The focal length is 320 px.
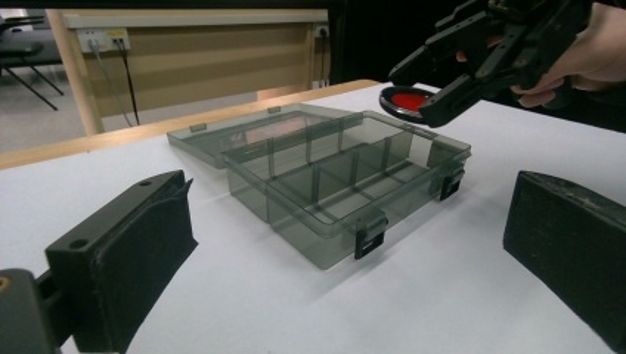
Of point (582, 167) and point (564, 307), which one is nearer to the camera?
point (564, 307)

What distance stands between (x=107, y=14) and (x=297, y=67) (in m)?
0.893

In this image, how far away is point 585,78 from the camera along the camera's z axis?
0.250 m

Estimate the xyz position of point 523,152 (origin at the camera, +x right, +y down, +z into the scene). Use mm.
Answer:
(263, -31, 398)

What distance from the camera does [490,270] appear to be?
226mm

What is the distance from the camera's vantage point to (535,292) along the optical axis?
211mm

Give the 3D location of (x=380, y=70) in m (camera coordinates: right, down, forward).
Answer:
(0.231, -0.371, 1.105)

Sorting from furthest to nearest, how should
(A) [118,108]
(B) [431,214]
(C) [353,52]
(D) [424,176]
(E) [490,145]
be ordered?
(A) [118,108], (C) [353,52], (E) [490,145], (B) [431,214], (D) [424,176]

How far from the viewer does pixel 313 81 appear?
186.4 cm

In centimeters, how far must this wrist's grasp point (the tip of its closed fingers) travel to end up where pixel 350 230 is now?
10.6

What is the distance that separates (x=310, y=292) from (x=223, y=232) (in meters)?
0.088

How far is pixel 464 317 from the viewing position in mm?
192

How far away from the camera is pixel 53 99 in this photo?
2455 mm

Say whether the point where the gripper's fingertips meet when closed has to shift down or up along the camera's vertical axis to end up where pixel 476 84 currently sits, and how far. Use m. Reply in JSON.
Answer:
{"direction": "up", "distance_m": 0.065}

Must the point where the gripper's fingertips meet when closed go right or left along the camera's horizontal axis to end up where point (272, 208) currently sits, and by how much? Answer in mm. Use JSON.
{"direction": "left", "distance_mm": 40}

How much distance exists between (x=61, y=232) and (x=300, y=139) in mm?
217

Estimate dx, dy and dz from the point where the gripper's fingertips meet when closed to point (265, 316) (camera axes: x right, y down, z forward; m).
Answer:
(-0.038, 0.080, 0.076)

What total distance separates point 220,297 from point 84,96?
4.802 ft

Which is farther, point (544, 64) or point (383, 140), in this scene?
point (383, 140)

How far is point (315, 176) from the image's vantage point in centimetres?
26.5

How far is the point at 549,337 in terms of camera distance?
0.603ft

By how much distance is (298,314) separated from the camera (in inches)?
7.46

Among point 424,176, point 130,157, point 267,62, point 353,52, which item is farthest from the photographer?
point 267,62

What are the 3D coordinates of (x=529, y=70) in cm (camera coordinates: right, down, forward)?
(13.5, -6.7, 19.8)

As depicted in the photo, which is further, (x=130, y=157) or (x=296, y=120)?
(x=296, y=120)

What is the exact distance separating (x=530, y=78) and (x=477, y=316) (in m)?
0.152

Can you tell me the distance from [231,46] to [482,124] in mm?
1338
